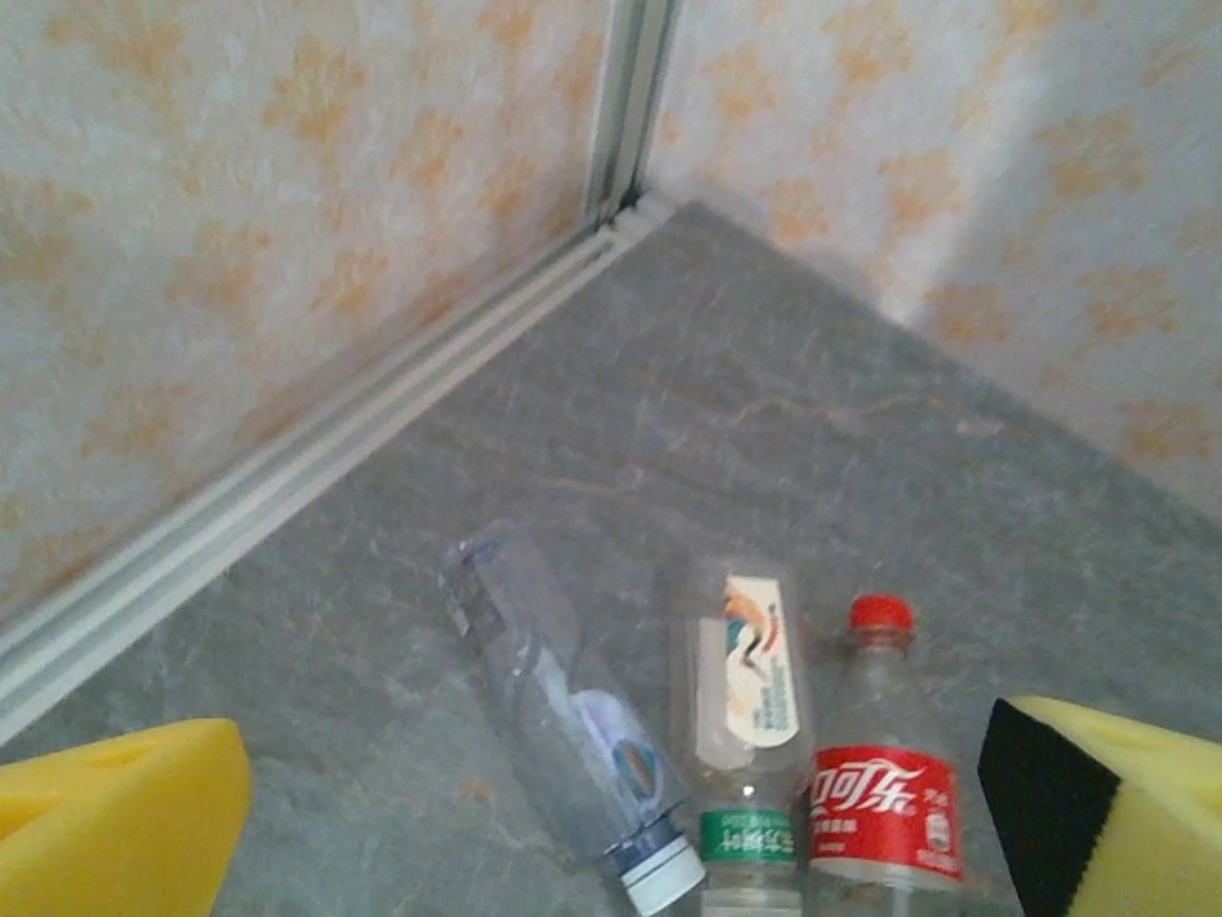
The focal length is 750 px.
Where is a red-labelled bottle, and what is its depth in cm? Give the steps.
Pixel: (884, 793)
Opposite edges: (816, 756), (949, 756)
Apparent span = 949 - 816 = 133 px
Physical span ≈ 5.7 cm
Depth = focal length · physical span / apparent span = 750 · 5.7 / 133 = 32.1 cm
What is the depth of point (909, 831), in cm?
30.4
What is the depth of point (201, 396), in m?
0.417
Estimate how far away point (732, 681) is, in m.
0.330
